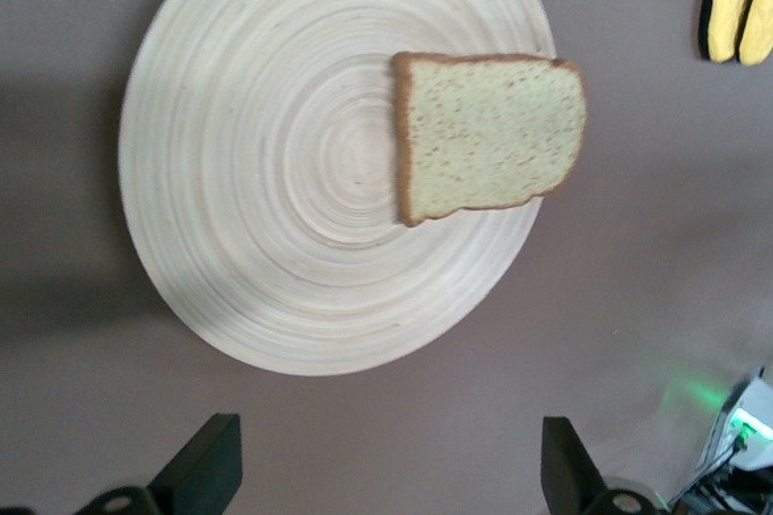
<question>After spinning the image half a turn, is the plate @ x=258, y=174 on the right-hand side?</question>
<answer>Yes.</answer>
<question>If you push the bread @ x=490, y=125 sideways from its right side, as seen from the camera, does it move away from the gripper or toward the gripper?</question>
<answer>Toward the gripper.</answer>
